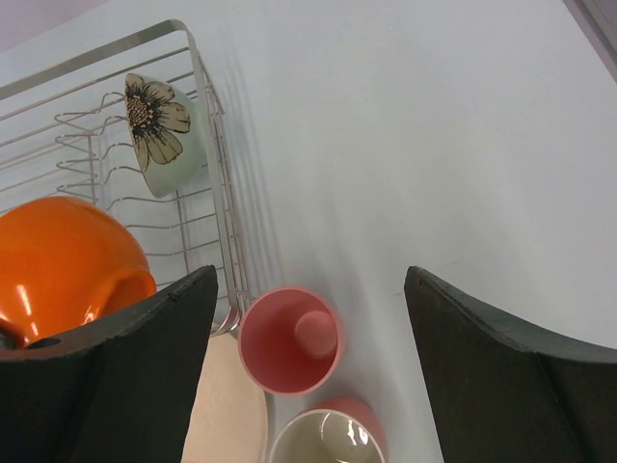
In the photo, the pink cup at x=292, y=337 appears, relative to the painted flower, more to the right.
Compared with the white plate at x=228, y=429, the orange bowl at x=73, y=267 sits to the left in the photo.
Along the image's vertical axis, the white plate at x=228, y=429 is displaced from the pink cup in this direction: down.
Pushing the white plate at x=228, y=429 to the orange bowl at x=73, y=267 moves it, in depth from the camera, closer
Looking at the image, the orange bowl at x=73, y=267 is positioned relative to the painted flower in this vertical direction: down.
